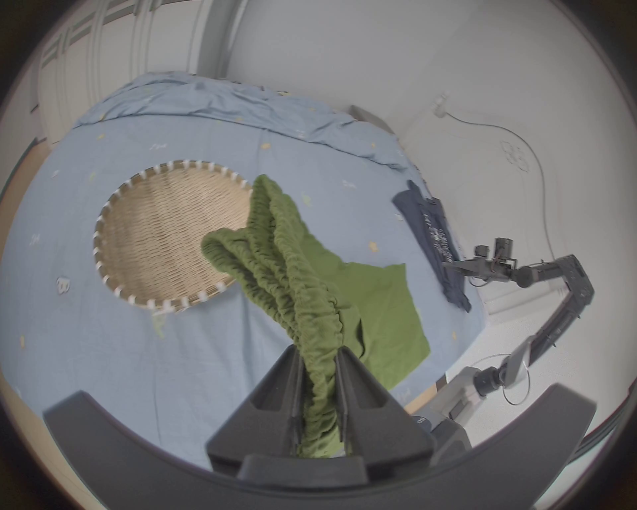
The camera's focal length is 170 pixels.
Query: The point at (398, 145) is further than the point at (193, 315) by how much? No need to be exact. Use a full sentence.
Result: Seen from the camera, the point at (398, 145) lies further off than the point at (193, 315) by about 659 mm.
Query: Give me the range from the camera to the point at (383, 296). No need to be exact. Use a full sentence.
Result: From the viewpoint of this photo, the point at (383, 296) is 383 mm away.
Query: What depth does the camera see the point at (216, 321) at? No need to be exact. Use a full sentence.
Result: Seen from the camera, the point at (216, 321) lies at a depth of 238 mm.
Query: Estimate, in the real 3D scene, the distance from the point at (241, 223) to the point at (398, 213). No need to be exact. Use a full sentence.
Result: The segment joining the point at (241, 223) and the point at (398, 213) has a length of 568 mm.
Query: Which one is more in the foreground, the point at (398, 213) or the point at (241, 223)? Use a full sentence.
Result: Between the point at (398, 213) and the point at (241, 223), the lens is nearest to the point at (241, 223).
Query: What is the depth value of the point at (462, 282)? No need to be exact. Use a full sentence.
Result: From where the picture was taken, the point at (462, 282) is about 623 mm away.
